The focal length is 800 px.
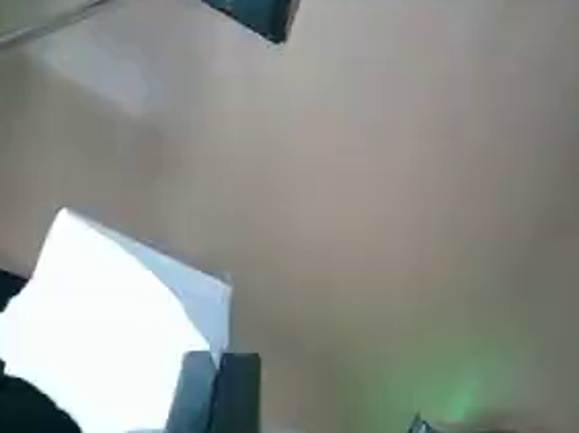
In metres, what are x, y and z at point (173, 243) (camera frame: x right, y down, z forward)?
(-0.115, 0.025, 0.796)

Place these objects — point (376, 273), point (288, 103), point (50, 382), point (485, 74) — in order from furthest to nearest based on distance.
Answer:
1. point (376, 273)
2. point (288, 103)
3. point (485, 74)
4. point (50, 382)

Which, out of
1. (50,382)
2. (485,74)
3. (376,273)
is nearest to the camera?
(50,382)

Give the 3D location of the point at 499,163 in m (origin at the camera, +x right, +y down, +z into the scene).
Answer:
(0.150, -0.039, 0.571)

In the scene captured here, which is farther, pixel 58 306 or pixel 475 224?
pixel 475 224

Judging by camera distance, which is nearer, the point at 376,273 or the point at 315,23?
the point at 315,23

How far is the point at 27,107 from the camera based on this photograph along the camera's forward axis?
2.649 feet

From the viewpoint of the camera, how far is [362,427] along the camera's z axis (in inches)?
31.08

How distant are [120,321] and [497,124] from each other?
43.0cm

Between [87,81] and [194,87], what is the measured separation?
0.13m

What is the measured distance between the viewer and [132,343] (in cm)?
17.4

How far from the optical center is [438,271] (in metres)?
0.65

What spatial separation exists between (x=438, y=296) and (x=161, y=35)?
31.8 cm

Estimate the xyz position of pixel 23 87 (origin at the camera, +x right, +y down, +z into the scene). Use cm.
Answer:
(-27.1, -13.2, 79.4)

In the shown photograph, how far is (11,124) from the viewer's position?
2.739 ft

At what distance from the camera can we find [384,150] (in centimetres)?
61.6

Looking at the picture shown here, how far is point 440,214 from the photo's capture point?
620 mm

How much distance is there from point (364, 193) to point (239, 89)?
0.442 feet

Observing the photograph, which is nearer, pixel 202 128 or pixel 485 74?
pixel 485 74

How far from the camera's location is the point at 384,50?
57.0 cm

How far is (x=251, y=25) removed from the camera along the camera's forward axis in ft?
1.97

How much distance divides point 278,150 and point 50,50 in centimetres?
25.7

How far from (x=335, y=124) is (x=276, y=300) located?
20.9 cm
